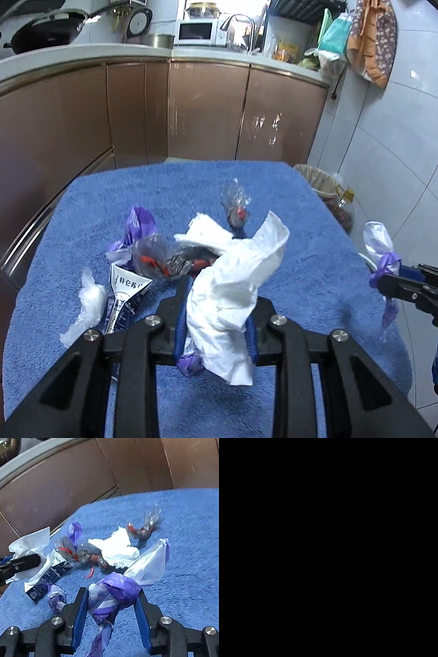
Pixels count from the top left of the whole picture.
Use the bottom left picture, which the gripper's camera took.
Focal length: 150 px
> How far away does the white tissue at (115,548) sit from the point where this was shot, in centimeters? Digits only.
28.6
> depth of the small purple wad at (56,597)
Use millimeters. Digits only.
263
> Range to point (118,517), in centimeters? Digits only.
43.9
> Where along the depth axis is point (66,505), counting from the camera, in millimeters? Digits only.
663
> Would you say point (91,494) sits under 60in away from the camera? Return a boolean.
True
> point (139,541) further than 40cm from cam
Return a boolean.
False
